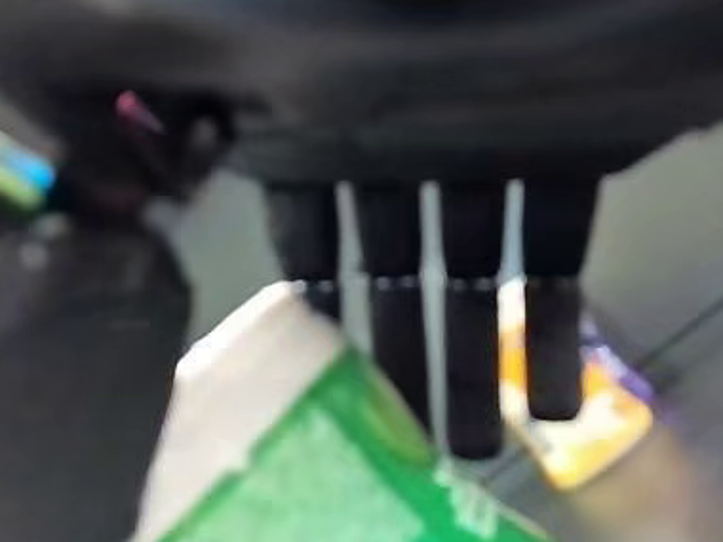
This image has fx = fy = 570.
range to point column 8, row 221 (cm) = 6
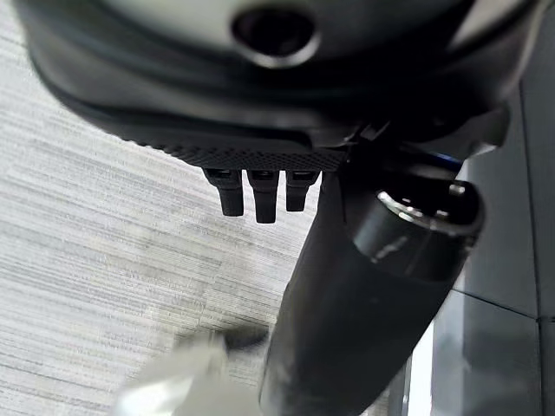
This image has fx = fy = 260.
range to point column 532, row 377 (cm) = 61
